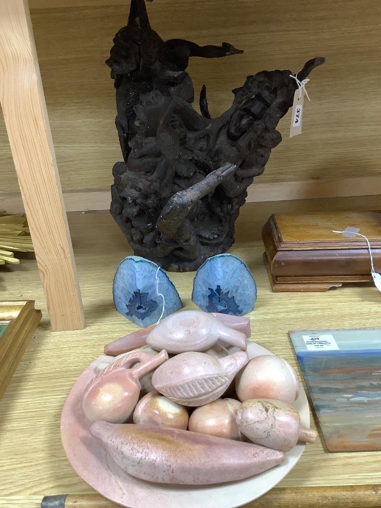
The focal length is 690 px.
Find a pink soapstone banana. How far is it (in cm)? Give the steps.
Position in the image: (181, 455)
Opposite edges: (93, 435), (280, 463)
Size in pixels = √((280 - 93)² + (463 - 435)²) = 189 px
Physical size ≈ 19.5 cm
Distance from the camera = focal length · physical size / size in pixels = 690 · 19.5 / 189 = 71.2 cm
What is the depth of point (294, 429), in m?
0.713
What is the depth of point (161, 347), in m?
0.799
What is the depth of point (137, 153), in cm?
103.3
